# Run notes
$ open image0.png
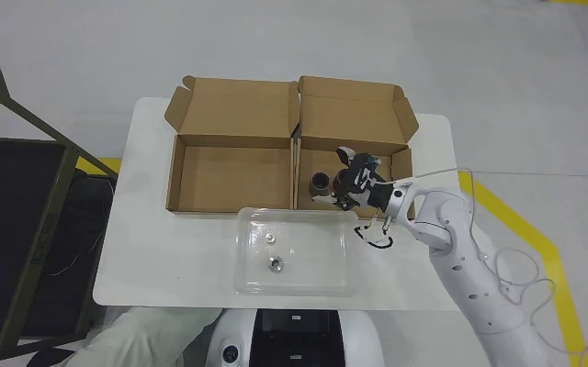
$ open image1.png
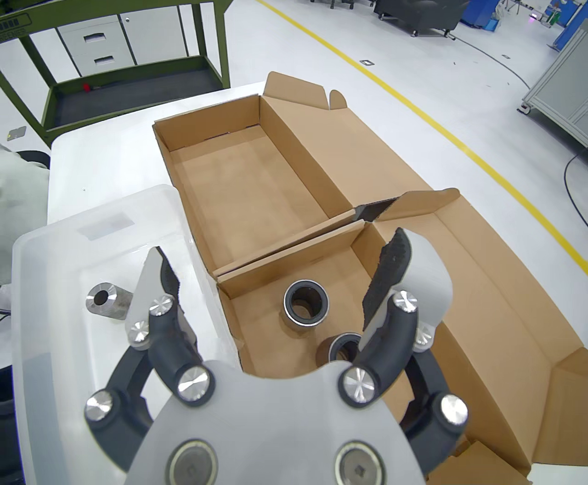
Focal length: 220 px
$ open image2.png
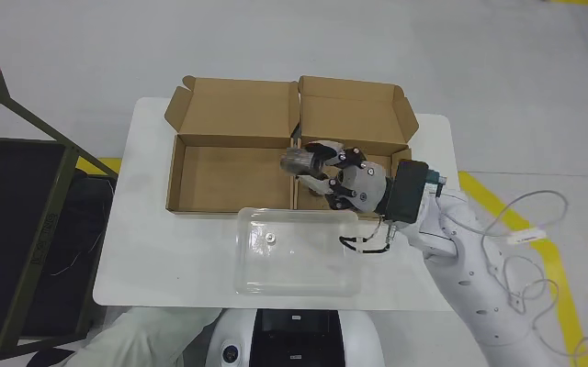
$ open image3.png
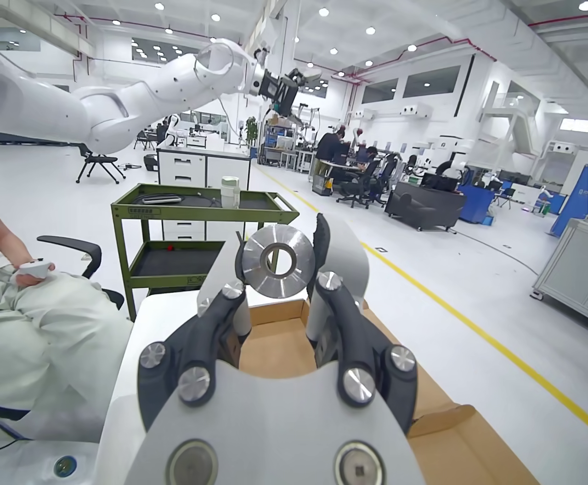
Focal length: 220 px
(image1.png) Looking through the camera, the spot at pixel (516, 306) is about 328 millimeters away.
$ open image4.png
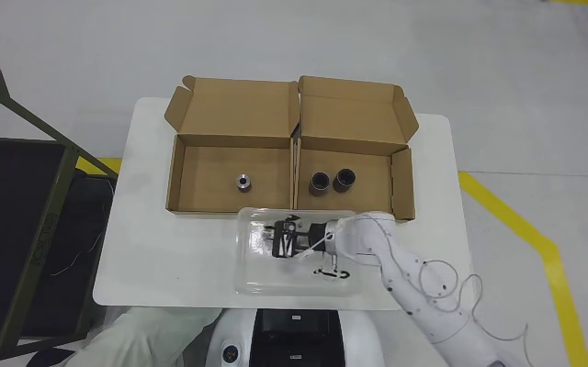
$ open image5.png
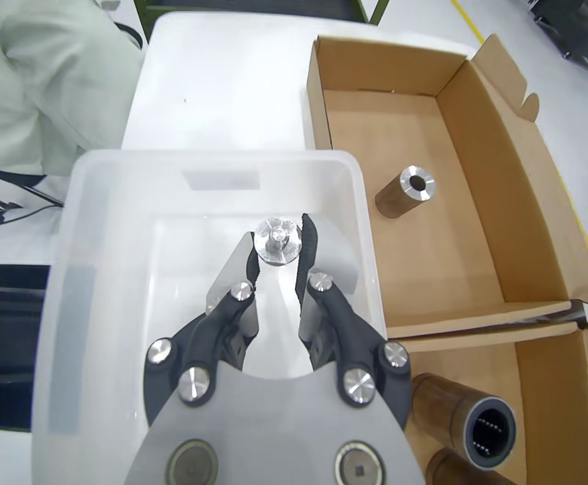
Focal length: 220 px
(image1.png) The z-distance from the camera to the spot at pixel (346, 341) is 231 millimeters.
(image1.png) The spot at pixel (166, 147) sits 425 millimeters from the camera.
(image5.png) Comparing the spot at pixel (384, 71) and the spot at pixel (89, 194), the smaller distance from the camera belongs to the spot at pixel (89, 194).
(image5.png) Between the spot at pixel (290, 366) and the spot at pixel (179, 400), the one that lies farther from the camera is the spot at pixel (290, 366).
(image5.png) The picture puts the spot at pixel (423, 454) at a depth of 188 millimeters.
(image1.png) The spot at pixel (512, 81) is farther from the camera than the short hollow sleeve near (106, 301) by 1920 millimeters.
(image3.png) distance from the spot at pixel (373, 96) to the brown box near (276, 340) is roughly 7961 millimeters
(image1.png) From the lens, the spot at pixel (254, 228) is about 364 millimeters away.
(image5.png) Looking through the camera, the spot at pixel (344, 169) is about 161 millimeters away.
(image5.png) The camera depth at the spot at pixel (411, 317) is 220 millimeters.
